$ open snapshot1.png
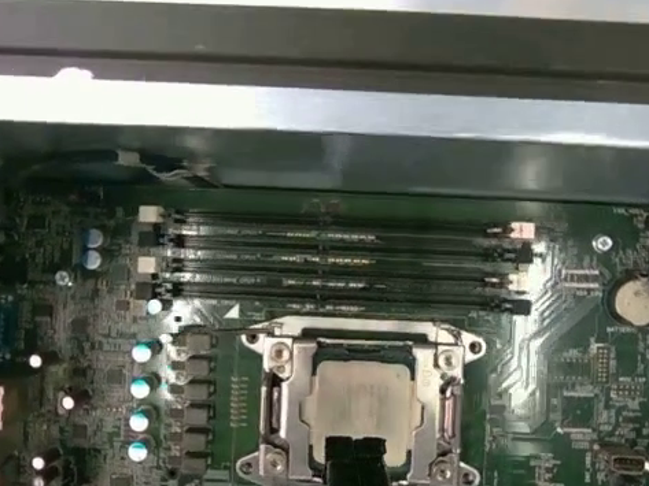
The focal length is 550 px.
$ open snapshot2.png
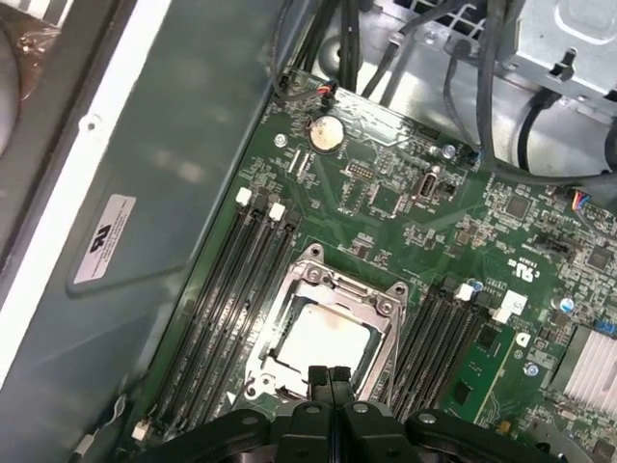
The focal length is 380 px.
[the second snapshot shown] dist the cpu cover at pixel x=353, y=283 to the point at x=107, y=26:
17.6 cm.
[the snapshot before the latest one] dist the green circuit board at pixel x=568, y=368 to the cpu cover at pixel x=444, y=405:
5.6 cm.
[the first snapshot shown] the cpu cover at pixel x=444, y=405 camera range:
22.4 cm.
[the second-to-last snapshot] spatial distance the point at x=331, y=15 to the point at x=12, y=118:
5.1 cm.
